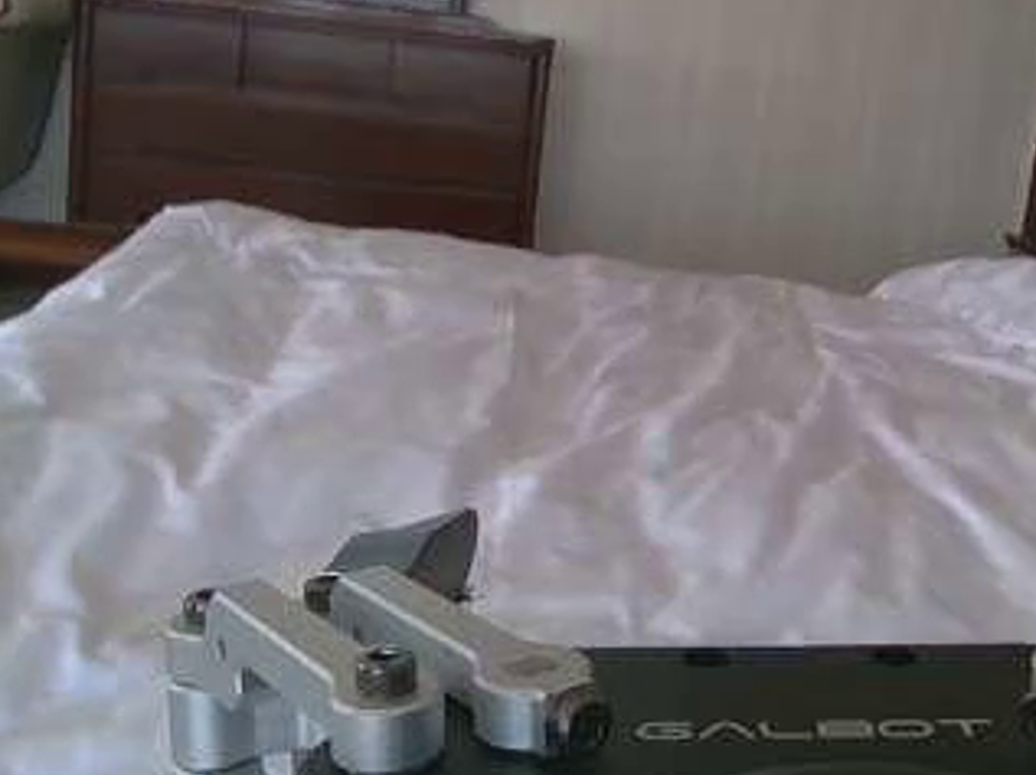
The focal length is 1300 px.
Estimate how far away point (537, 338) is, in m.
1.315
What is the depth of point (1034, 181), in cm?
383.6
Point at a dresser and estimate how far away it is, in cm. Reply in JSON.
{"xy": [348, 116], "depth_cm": 312.7}
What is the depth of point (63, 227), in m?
1.719
